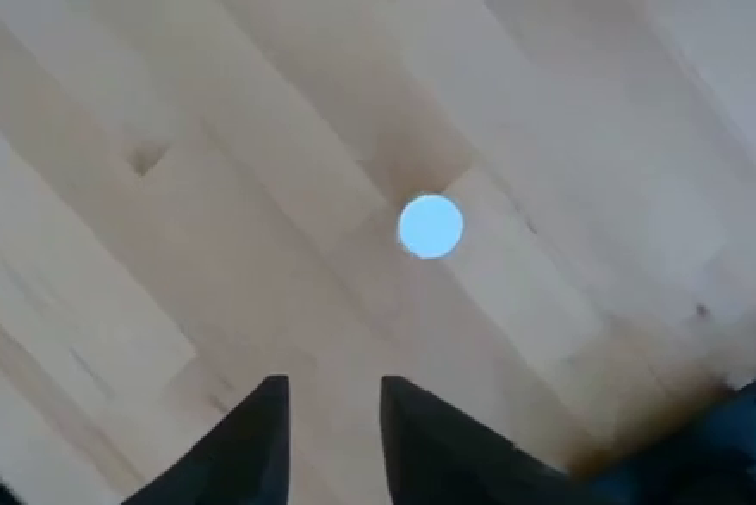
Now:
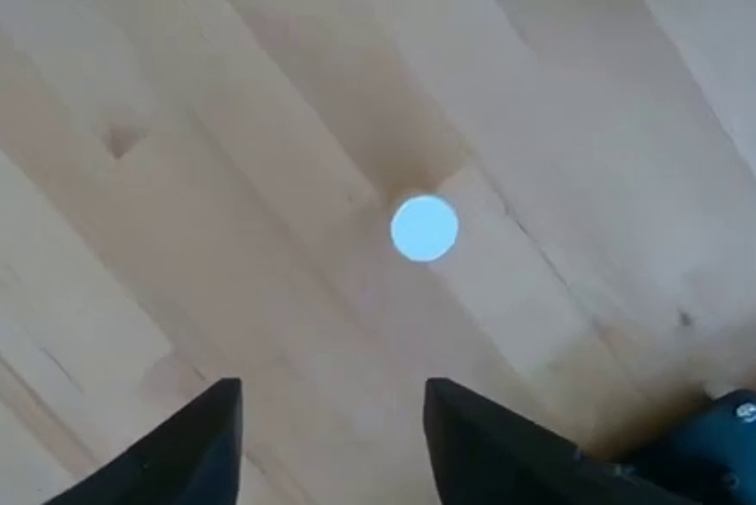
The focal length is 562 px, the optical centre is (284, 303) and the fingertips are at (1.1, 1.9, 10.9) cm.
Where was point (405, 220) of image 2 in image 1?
[411, 219]
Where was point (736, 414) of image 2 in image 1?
out of view
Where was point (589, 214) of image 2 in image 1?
[596, 210]
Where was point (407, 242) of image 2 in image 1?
[414, 240]
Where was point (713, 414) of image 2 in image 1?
[735, 405]
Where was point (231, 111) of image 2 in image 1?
[245, 125]
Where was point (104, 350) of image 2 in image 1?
[134, 358]
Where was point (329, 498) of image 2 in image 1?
[353, 499]
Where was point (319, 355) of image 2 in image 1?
[339, 355]
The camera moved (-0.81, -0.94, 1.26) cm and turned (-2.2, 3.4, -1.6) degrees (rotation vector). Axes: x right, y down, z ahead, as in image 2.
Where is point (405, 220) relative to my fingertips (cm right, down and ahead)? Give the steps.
Same point in image 1: (411, 219)
Lens distortion: small
Without the rotation = (411, 219) rotated by (2.2, -3.4, 1.6) degrees = (380, 201)
Disparity in x = 380 - 405 = -25 px
Pixels from centre = 380 - 284 = 96 px
Depth = (focal length * move right - pixels from centre * move ahead) / disparity = (562 * (-0.81) - 96 * 1.26) / (-25) = (-455.22 - 120.96) / (-25) = -576.18 / (-25) = 23.0 cm
Right of the camera = (x - centre x) * depth / focal length = (405 - 284) * 23.0 / 562 = 5.0 cm
Down from the camera = (y - centre y) * depth / focal length = (220 - 303) * 23.0 / 562 = -3.4 cm
Offset = (right, down, depth) - fingertips = (5.0, -3.4, 23.0) - (1.1, 1.9, 10.9) = (3.9, -5.3, 12.1) cm
Between the fingers? no
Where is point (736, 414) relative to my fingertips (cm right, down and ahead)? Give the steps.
Same point in image 1: out of view, so can't triangulate
Depth ≈ 26.3 cm
Right of the camera ≈ 21.5 cm
Down from the camera ≈ 5.3 cm
Offset = (right, down, depth) - fingertips = (21.5, 5.3, 26.3) - (1.1, 1.9, 10.9) = (20.4, 3.4, 15.4) cm
Between the fingers? no
